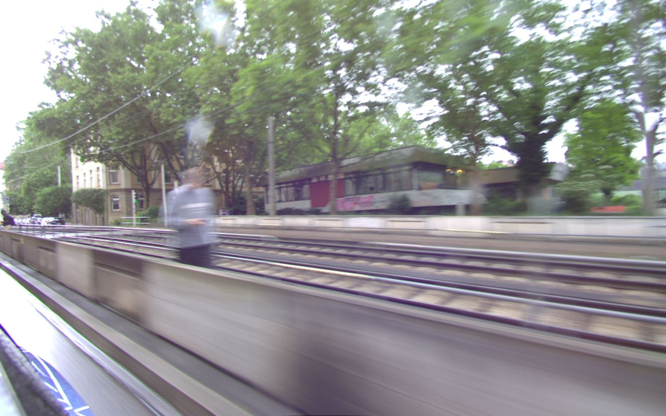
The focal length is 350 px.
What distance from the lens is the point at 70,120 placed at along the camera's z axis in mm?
32525

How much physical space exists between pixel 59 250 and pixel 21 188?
278 ft

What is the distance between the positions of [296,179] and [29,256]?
2870 centimetres

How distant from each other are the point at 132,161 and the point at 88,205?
15.7 metres

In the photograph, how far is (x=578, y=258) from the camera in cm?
818

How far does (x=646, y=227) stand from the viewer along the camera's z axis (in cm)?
930

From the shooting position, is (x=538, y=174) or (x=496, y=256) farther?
(x=538, y=174)

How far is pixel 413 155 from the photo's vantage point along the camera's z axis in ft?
91.2

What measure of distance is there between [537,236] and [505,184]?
93.3 ft

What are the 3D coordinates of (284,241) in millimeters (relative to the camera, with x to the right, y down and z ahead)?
(-1790, 1394, 14340)

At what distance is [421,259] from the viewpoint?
342 inches

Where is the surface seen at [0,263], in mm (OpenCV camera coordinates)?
(-8538, 1440, 9041)

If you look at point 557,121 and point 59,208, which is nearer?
point 557,121

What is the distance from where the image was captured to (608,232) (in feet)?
32.3

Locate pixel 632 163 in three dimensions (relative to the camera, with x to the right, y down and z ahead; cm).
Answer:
(3380, -464, 3833)

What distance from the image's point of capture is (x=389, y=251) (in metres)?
11.0

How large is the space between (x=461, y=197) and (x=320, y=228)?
606 inches

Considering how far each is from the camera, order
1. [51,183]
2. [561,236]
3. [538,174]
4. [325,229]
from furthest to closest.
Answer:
[51,183] > [538,174] > [325,229] > [561,236]

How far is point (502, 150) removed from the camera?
27022 mm

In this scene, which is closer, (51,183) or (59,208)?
(59,208)

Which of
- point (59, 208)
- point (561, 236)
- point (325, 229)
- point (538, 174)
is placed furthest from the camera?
point (59, 208)

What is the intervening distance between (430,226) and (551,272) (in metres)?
6.60

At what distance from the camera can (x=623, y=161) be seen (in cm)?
3615
